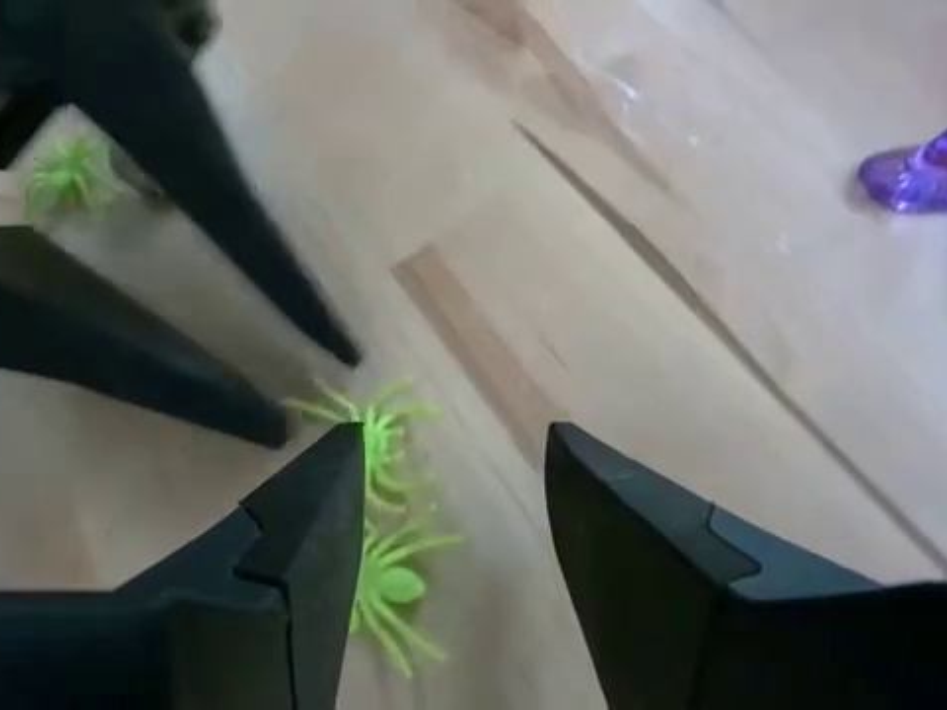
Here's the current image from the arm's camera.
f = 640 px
Q: Which way and how far, horizontally and vertically, to line the fingers up with the purple trinket @ 936,176?
A: The gripper is lined up with the purple trinket @ 936,176 once it moves 3.6 in right and 1.8 in up.
Q: If you want to line up with the lime-green spider @ 393,584, is it a left or a right move?
A: With the gripper as reference, the lime-green spider @ 393,584 sits to the left.
Q: What up/down adjustment of the end effector, in its own frame, centers it on the lime-green spider @ 393,584?
A: The up/down offset of the lime-green spider @ 393,584 from the tool axis, in the gripper's own frame, is 1.0 in down.
Q: Forward distance along the gripper's pointing direction, fingertips to the purple trinket @ 936,176?
A: Along the gripper's pointing direction, the purple trinket @ 936,176 lies ahead of the fingertips by 1.2 in.
